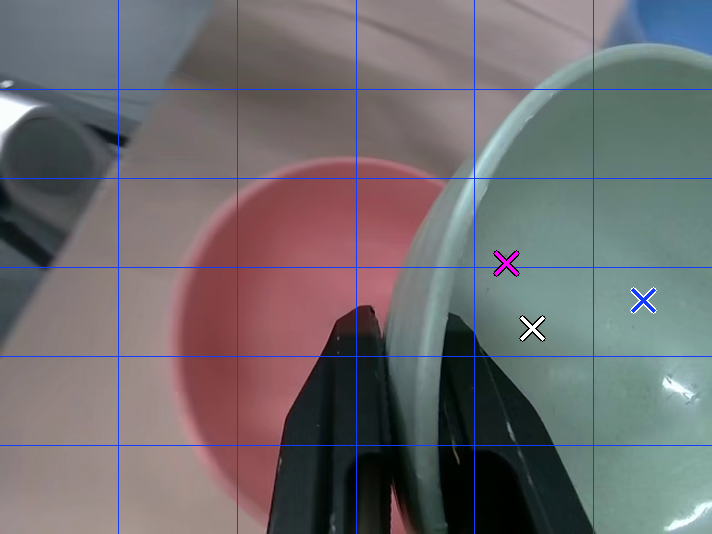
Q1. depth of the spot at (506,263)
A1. 11.6 centimetres

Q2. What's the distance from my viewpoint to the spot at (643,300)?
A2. 13.3 centimetres

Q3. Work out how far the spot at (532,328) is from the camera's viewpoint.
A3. 12.2 centimetres

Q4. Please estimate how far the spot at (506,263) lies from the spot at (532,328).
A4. 2.1 centimetres

